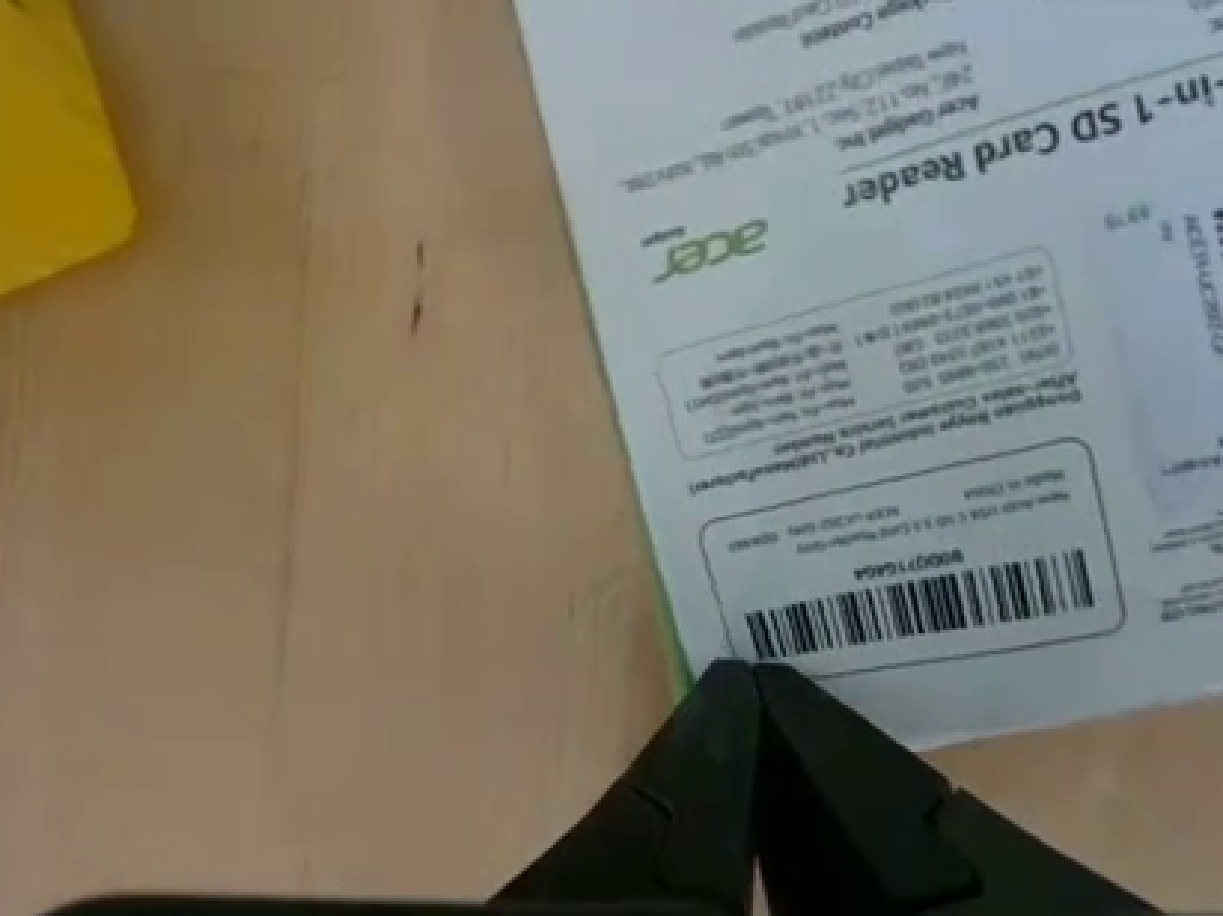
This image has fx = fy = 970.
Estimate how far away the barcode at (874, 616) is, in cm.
9.0
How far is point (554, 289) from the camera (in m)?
0.118
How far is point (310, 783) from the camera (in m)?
0.131
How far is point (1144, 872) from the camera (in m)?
0.113
